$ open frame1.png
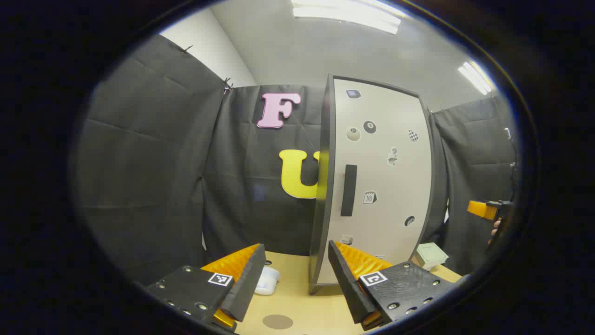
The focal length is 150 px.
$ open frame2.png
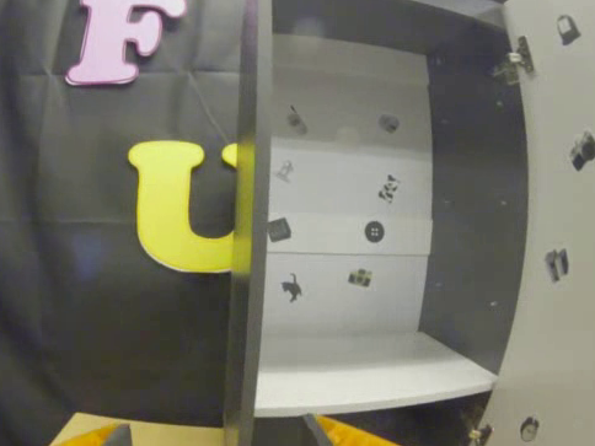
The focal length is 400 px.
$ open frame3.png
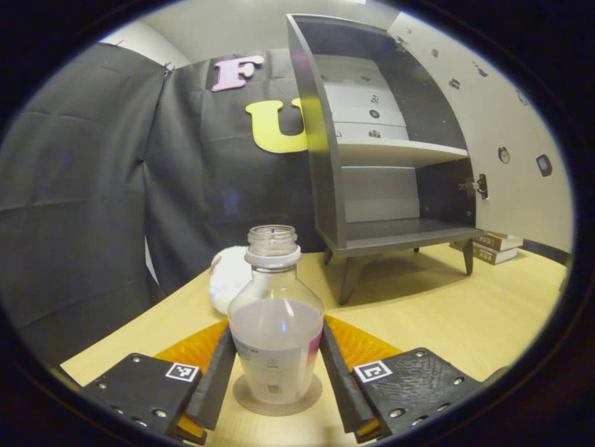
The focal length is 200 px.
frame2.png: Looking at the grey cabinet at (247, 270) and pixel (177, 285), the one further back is pixel (177, 285).
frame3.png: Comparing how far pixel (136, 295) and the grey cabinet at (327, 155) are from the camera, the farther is pixel (136, 295).
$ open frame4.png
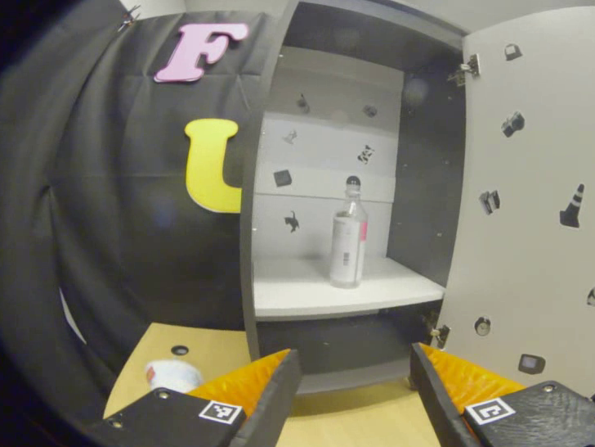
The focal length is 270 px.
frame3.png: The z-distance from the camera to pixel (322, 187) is 43.1 centimetres.
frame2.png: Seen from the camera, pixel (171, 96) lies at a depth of 83.8 centimetres.
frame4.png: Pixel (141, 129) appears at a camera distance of 69.2 centimetres.
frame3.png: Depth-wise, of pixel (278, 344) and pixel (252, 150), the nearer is pixel (278, 344).
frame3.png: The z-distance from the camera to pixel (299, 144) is 72.3 centimetres.
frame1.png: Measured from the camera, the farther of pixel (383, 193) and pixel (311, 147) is pixel (311, 147).
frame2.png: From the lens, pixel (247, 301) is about 39.0 centimetres away.
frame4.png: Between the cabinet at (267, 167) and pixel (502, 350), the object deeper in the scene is the cabinet at (267, 167).
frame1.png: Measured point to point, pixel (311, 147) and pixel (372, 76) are 184.4 centimetres apart.
